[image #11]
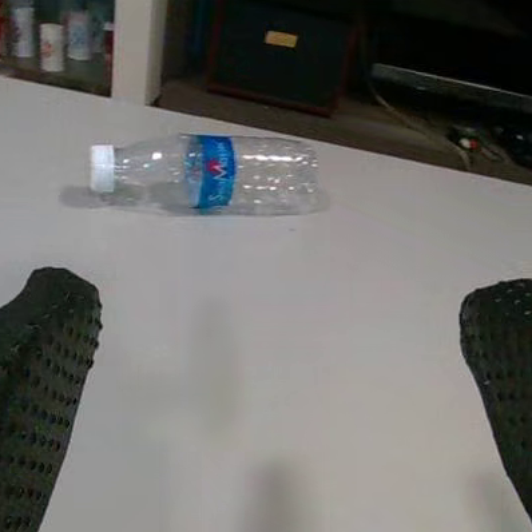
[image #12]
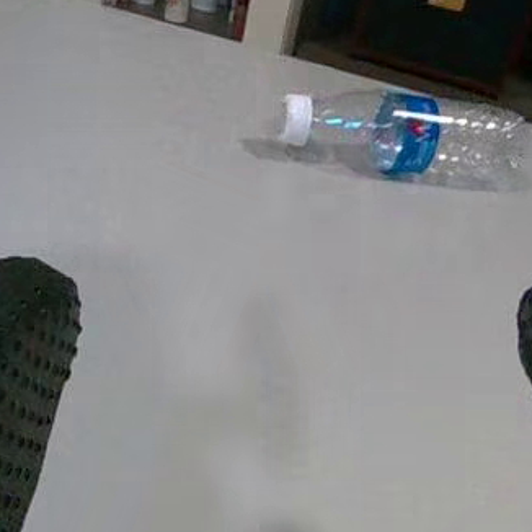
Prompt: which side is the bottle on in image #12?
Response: right

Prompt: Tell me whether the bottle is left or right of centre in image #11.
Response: left

